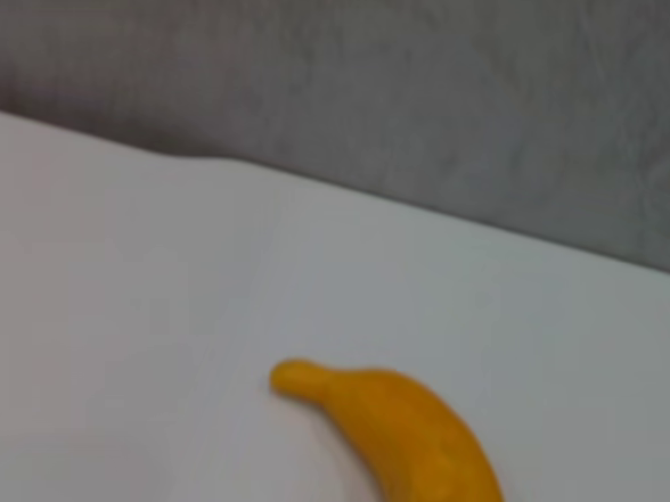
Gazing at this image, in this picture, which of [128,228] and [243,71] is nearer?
[128,228]

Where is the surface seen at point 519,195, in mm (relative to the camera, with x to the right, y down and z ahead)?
(129, -39, 485)

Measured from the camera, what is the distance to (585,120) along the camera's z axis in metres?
0.451

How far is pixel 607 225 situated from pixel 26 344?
379mm

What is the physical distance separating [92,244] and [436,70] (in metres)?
0.239

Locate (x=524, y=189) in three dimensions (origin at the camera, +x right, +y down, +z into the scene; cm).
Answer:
(13.2, -4.3, 48.2)

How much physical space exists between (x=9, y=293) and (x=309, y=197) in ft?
0.712

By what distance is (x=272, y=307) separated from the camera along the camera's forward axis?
379mm

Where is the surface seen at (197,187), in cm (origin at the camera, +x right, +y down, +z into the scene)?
(-9.4, -4.4, 47.2)

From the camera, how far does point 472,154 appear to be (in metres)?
0.474

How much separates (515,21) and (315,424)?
0.898 feet

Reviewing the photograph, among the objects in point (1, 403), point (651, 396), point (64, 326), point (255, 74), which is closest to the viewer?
point (1, 403)

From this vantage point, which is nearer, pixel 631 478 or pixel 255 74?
pixel 631 478

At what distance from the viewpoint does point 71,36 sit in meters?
0.475

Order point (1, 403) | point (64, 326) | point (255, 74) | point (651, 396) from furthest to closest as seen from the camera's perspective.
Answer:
point (255, 74), point (651, 396), point (64, 326), point (1, 403)

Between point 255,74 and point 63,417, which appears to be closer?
point 63,417

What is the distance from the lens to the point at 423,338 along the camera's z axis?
38.7cm

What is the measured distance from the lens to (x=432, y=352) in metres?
0.379

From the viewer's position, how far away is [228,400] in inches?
12.33

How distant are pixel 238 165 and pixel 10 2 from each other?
18.7 centimetres

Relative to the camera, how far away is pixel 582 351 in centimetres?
41.4

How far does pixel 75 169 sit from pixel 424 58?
0.782ft

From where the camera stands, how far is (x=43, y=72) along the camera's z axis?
49.2 centimetres
